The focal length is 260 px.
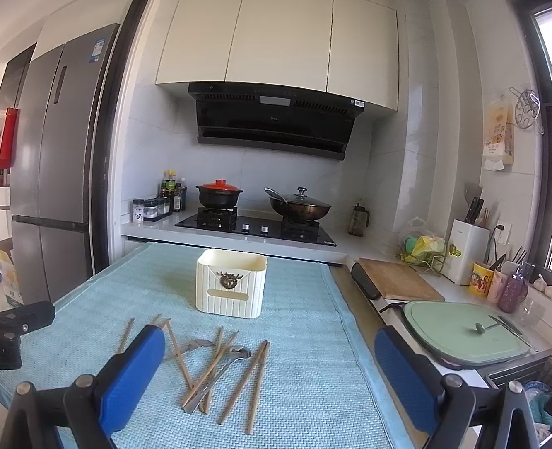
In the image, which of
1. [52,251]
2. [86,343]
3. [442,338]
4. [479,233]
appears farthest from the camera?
[52,251]

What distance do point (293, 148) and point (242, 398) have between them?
1.328 m

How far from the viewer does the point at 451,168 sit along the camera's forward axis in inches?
35.98

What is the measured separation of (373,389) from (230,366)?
0.882ft

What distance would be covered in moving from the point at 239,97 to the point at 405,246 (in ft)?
3.556

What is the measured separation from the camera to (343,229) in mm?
1597

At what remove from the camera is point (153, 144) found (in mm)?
1251

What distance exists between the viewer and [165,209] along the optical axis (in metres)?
1.305

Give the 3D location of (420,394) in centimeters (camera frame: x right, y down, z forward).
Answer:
(5.4, 6.0, 6.6)

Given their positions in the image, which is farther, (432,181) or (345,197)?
(345,197)

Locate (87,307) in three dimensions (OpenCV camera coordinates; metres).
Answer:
(-0.464, 0.189, 0.473)

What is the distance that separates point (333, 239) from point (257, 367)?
940mm

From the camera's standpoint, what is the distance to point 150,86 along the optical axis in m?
1.043

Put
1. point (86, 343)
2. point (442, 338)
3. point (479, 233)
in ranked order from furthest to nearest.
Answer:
point (479, 233) > point (442, 338) > point (86, 343)

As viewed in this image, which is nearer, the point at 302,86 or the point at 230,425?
the point at 230,425

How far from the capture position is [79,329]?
38.7cm

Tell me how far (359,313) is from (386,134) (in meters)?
1.042

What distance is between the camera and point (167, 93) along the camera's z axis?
1.259m

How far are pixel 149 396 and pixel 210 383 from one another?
4.14 inches

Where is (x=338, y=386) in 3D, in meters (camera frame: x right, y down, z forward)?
(0.114, 0.285, 0.377)

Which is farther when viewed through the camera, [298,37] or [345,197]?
[345,197]

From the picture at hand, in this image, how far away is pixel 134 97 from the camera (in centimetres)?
93.5

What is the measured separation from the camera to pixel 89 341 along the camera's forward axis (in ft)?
1.198
